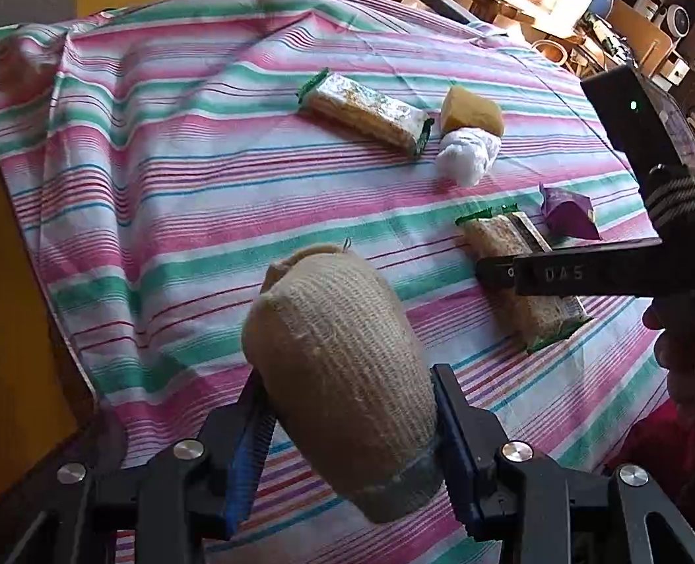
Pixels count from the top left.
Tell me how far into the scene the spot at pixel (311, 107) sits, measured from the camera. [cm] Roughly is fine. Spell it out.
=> Thirty-one centimetres.
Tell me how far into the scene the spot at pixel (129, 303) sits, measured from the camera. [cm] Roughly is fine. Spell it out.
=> Eighteen centimetres.
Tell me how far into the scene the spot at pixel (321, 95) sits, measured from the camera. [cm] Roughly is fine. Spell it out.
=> Twenty-nine centimetres.
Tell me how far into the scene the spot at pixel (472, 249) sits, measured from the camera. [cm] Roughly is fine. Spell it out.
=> Twenty-six centimetres.
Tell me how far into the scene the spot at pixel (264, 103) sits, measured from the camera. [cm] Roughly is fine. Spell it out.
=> Twenty-nine centimetres.
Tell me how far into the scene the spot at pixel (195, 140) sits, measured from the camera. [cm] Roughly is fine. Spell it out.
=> Twenty-four centimetres.
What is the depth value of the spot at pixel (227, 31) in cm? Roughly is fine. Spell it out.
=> Thirty-four centimetres.
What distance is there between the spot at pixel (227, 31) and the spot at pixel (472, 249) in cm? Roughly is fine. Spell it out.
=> Thirty-two centimetres.
